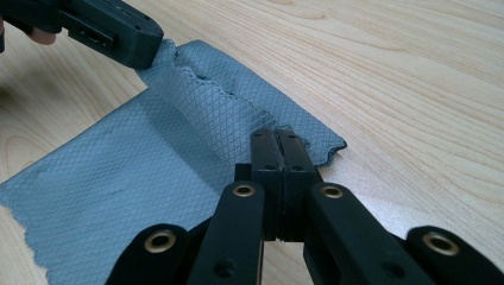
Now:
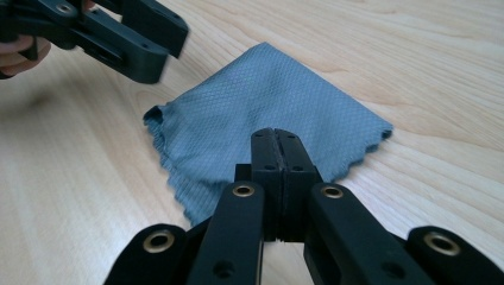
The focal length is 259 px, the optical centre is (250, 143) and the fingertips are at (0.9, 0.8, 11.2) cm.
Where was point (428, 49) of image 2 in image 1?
[357, 66]
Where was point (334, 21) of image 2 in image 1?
[255, 31]
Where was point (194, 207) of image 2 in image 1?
out of view
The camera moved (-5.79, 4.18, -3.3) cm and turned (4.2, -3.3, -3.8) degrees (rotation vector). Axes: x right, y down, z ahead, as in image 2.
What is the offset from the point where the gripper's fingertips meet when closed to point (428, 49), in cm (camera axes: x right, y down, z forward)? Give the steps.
In image 1: (357, 66)
Lens distortion: small
Corrected for the turn = (357, 66) rotated by (-4.2, 3.3, 3.8) degrees = (377, 92)
Parallax in x = 377 - 428 = -51 px
Pixels from centre = 377 - 250 = 127 px
Depth = (focal length × move right - pixels from centre × move ahead) / parallax = (259 × (-5.79) - 127 × (-3.3)) / (-51) = (-1499.61 - (-419.1)) / (-51) = -1080.51 / (-51) = 21.2 cm
Right of the camera ≈ 14.7 cm
Down from the camera ≈ -7.8 cm
Offset = (right, down, depth) - fingertips = (14.7, -7.8, 21.2) - (0.9, 0.8, 11.2) = (13.8, -8.6, 10.0) cm
Is that point where the fingertips would close? no
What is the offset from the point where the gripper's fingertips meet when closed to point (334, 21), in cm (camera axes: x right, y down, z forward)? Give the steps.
In image 1: (255, 31)
Lens distortion: small
Corrected for the turn = (255, 31) rotated by (-4.2, 3.3, 3.8) degrees = (276, 54)
Parallax in x = 276 - 334 = -58 px
Pixels from centre = 276 - 250 = 26 px
Depth = (focal length × move right - pixels from centre × move ahead) / parallax = (259 × (-5.79) - 26 × (-3.3)) / (-58) = (-1499.61 - (-85.8)) / (-58) = -1413.81 / (-58) = 24.4 cm
Right of the camera = (x - centre x) × depth / focal length = (334 - 250) × 24.4 / 259 = 7.9 cm
Down from the camera = (y - centre y) × depth / focal length = (21 - 143) × 24.4 / 259 = -11.5 cm
Offset = (right, down, depth) - fingertips = (7.9, -11.5, 24.4) - (0.9, 0.8, 11.2) = (7.0, -12.3, 13.2) cm
Is that point where the fingertips would close? no
